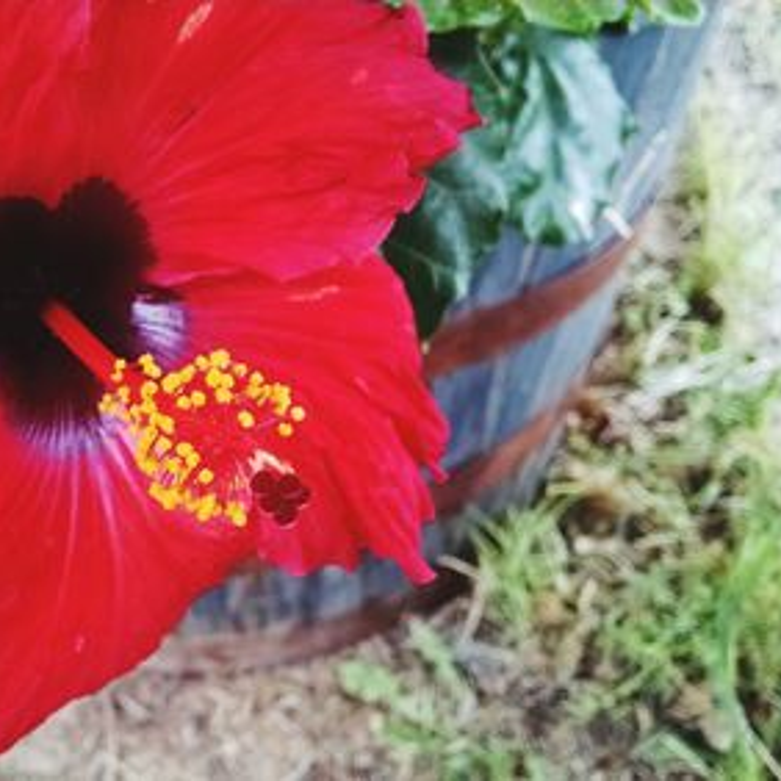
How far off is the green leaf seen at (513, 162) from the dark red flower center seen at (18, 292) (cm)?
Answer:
18 cm
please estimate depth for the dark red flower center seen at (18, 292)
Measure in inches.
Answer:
14 in
